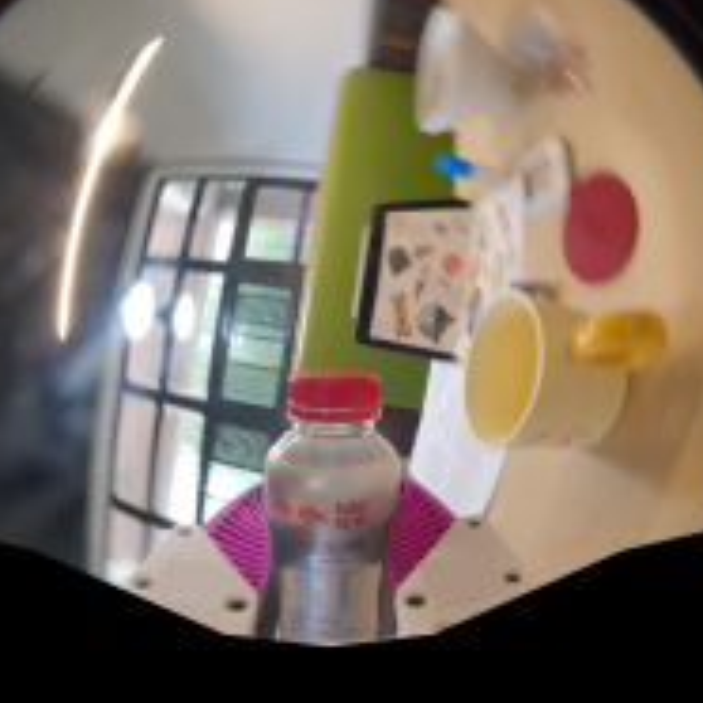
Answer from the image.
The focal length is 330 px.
Measured point to point, point 198,357 and the green panel at 368,153 are 2.51 m apart.
Comparing the yellow cup at 531,368 and the green panel at 368,153, the smaller distance from the camera belongs to the yellow cup.
The distance between the lens and the picture card at 436,277 is 0.47 m.
The estimated depth of point 330,277 from the camera is 1.05 m.
The real-world distance between the picture card at 436,277 and point 187,379 is approximately 2.93 m.
The vector from the yellow cup at 531,368 to point 66,221 has a length of 2.86 m.
Of point 66,221 and point 270,243, the lower depth value goes to point 66,221.
